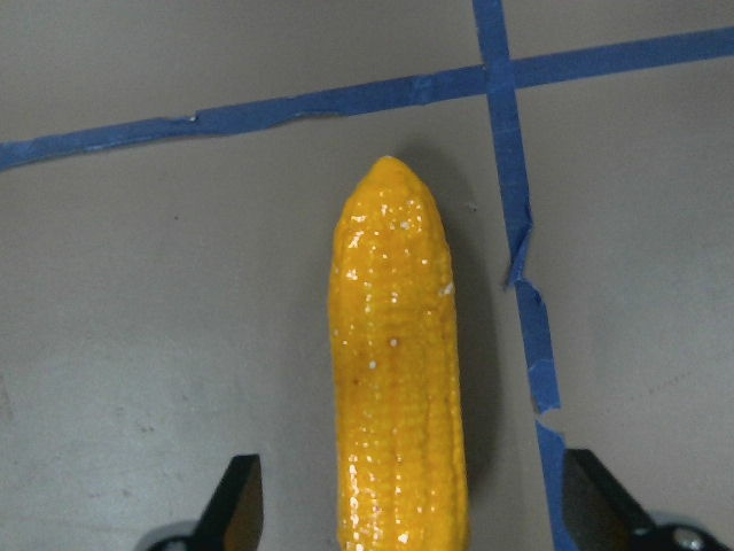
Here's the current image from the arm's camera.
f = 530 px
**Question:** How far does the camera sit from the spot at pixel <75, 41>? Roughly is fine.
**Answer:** Seen from the camera, the spot at pixel <75, 41> lies at a depth of 18 cm.

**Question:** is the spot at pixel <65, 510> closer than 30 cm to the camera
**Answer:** Yes.

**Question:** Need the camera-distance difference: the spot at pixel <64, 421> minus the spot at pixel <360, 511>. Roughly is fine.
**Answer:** The depth gap between the spot at pixel <360, 511> and the farther spot at pixel <64, 421> is 3 cm.

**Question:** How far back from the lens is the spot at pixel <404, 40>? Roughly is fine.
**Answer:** The spot at pixel <404, 40> lies at roughly 18 cm from the camera.

